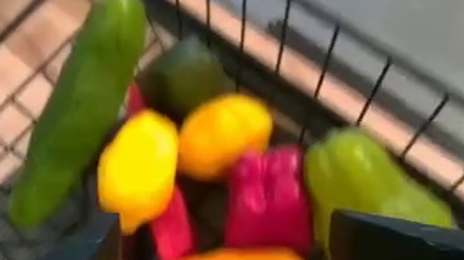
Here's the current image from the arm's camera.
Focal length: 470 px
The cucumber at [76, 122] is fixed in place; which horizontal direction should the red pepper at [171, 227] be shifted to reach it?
left
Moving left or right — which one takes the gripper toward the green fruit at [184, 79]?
left
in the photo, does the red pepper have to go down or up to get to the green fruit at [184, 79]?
up
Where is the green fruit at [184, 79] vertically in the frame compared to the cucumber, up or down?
up
